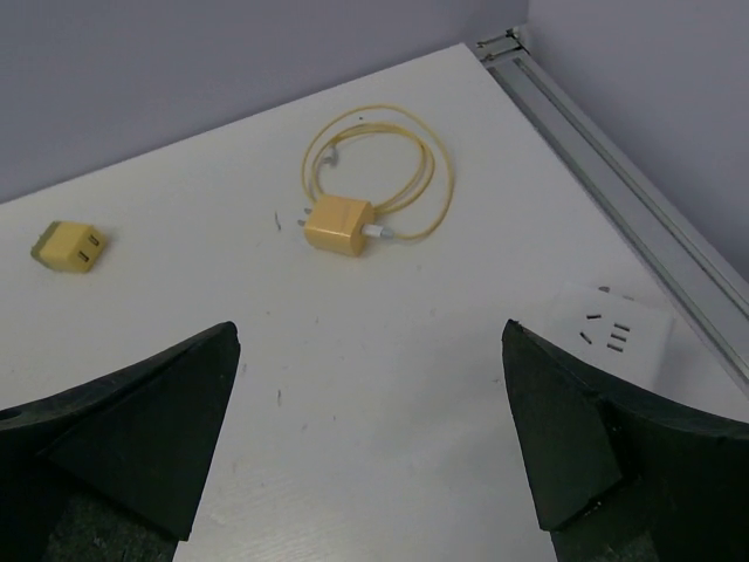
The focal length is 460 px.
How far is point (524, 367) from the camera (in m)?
0.125
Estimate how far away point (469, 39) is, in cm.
51.5
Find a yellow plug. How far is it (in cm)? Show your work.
Position in the image: (68, 246)
Opposite edges: (44, 230), (94, 261)
Span in pixels = √((94 - 44)² + (261 - 230)²) = 59 px
True span ≈ 5.2 cm
Distance from the camera = focal length · true span / span in pixels = 460 · 5.2 / 59 = 40.5 cm
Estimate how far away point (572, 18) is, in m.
0.429
